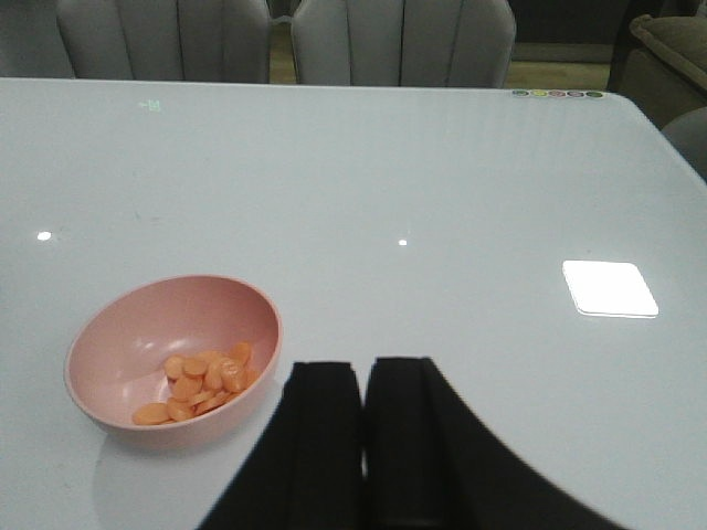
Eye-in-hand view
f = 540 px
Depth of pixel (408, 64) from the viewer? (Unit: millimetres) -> 1237 millimetres
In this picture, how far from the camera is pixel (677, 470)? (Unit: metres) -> 0.342 metres
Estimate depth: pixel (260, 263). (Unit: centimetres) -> 50.7 centimetres
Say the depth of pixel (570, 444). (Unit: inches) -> 14.1 inches
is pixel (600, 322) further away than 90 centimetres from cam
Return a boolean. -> false
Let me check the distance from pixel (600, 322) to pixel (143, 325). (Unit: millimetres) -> 356 millimetres
